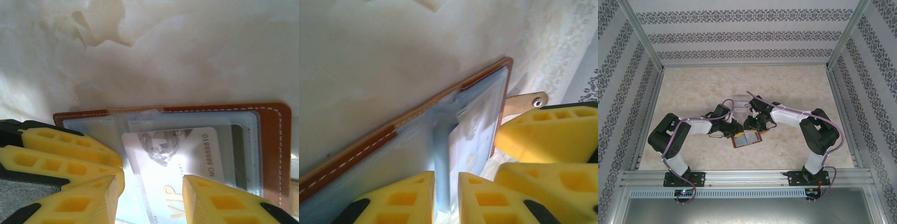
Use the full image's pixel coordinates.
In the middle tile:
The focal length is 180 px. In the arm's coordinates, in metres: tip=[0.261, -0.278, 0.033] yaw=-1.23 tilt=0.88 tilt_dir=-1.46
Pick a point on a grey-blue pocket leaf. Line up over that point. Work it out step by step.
Grey-blue pocket leaf: pixel (441, 154)
Going straight down, the gripper lands at: (430, 168)
Gap right in the image: about 0.006 m
Gap up in the image: about 0.007 m
Image right, in the arm's axes = (cos(yaw), sin(yaw)) = (cos(-1.23), sin(-1.23)) = (0.334, -0.942)
Image up, in the arm's axes = (-sin(yaw), cos(yaw)) = (0.942, 0.334)
Move = gap right * image right + gap up * image up = 0.006 * (0.334, -0.942) + 0.007 * (0.942, 0.334) = (0.009, -0.003) m
New position = tip + move = (0.261, -0.278) + (0.009, -0.003) = (0.270, -0.281) m
Length of the move = sqrt(0.009^2 + (-0.003)^2) = 0.009 m
Lined up already (within 0.02 m)? 0.009 < 0.02, so yes
